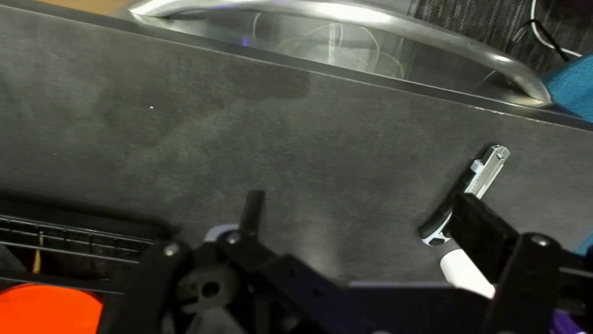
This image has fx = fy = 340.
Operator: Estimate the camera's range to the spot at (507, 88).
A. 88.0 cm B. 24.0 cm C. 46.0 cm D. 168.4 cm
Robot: C
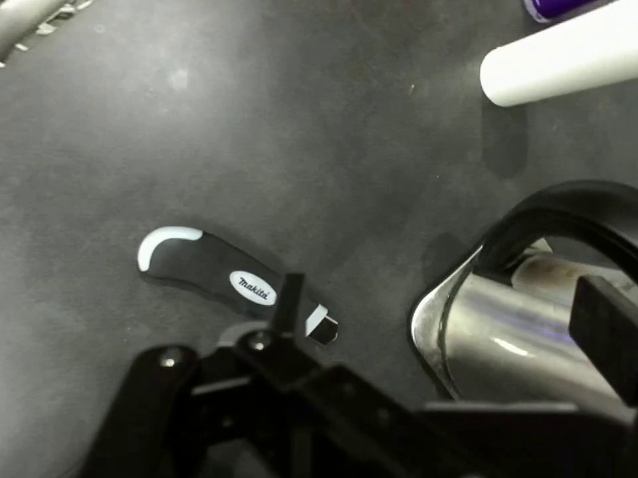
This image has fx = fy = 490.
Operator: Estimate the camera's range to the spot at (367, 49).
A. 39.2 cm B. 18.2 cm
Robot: A
